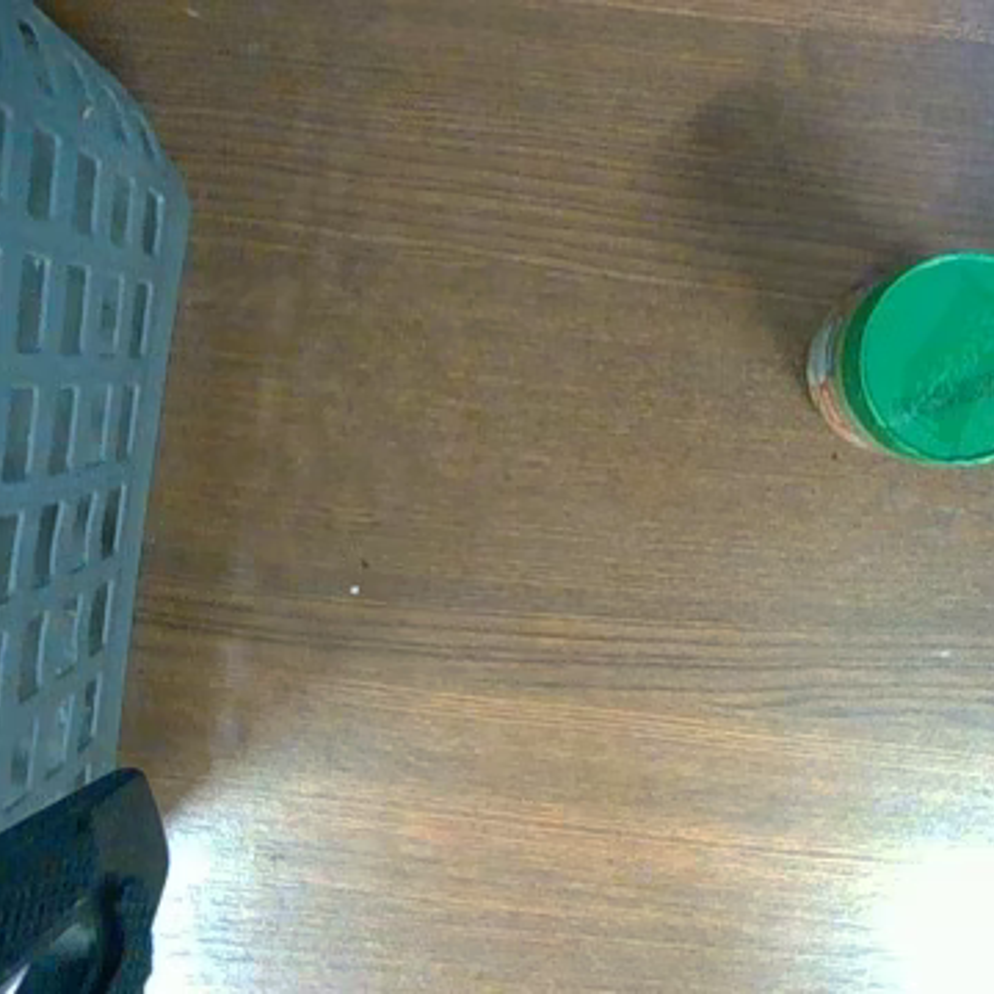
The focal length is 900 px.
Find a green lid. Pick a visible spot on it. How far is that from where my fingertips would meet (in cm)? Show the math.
Where the fingertips would meet: at (602, 816), depth ≈ 9.5 cm
Green lid: at (959, 346), depth ≈ 27.6 cm
Ahead = object depth − fingertip depth = 27.6 − 9.5 = 18.1 cm
Right of the fingertips ≈ 10.8 cm
Down from the fingertips ≈ -8.1 cm
Straight-line distance = √(ahead² + right² + down²) = √(18.1² + 10.8² + (-8.1)²) = 22.6 cm
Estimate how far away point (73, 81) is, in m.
0.260
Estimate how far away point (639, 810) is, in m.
0.380
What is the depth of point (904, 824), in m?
0.378
